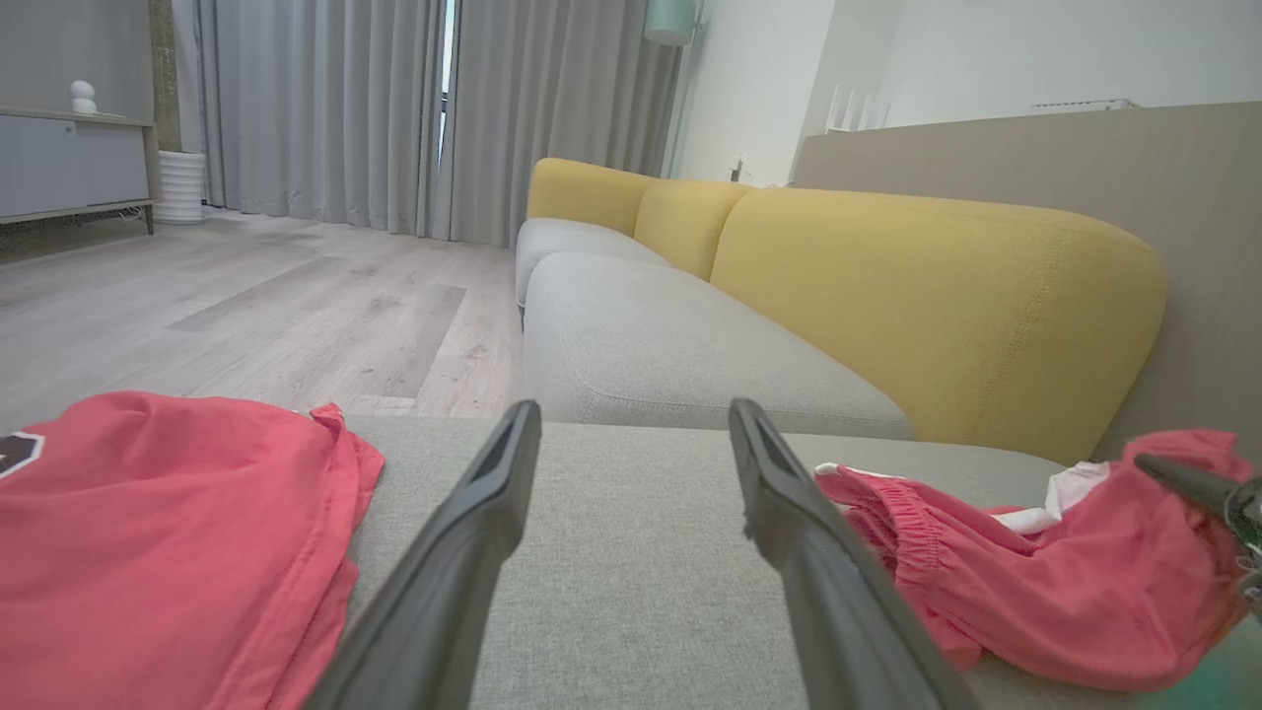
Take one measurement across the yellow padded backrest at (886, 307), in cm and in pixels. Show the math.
Actual size ≈ 109.2 cm
Edges: (711, 279), (1147, 351)
Size in pixels = √((1147 - 711)² + (351 - 279)²) = 442 px
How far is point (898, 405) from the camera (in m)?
0.82
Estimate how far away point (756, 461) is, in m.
0.09
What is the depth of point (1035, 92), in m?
1.21
